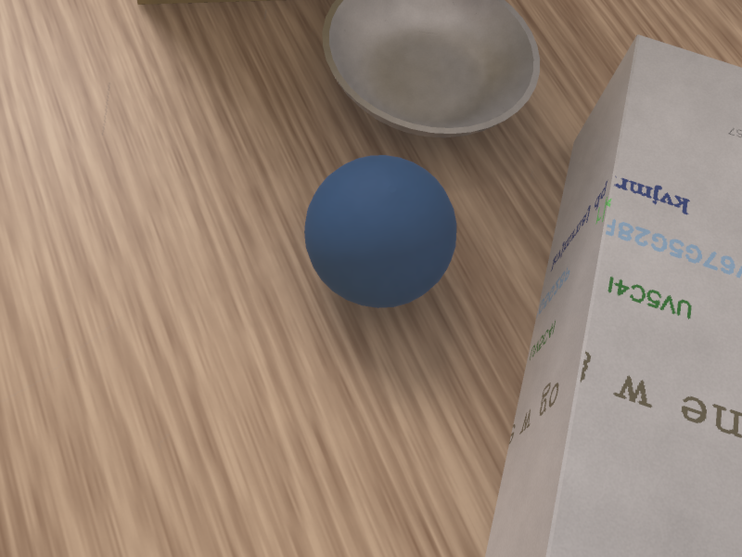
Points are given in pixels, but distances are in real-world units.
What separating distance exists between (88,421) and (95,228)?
79 mm

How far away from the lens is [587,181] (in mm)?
287

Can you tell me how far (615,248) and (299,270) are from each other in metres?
0.12

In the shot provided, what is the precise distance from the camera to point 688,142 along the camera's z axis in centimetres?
26.2

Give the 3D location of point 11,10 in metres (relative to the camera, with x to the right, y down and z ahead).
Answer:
(-0.166, -0.123, 0.338)

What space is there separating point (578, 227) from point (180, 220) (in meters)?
0.16

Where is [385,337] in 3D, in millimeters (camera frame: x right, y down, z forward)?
(6, 23, 286)

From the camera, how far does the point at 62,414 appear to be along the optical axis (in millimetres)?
257

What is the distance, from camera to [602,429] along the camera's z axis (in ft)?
0.68

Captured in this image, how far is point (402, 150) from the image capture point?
1.081ft

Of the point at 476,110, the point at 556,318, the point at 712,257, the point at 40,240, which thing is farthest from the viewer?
the point at 476,110

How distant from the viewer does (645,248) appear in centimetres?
23.8

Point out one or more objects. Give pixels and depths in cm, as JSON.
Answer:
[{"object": "ball", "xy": [380, 231], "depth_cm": 24.6}]

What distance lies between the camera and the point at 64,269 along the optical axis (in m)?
0.28

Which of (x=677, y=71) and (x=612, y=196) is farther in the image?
(x=677, y=71)

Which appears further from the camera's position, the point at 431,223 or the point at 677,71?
the point at 677,71

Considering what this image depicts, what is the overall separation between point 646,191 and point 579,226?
0.03m

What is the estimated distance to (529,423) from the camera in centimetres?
25.2
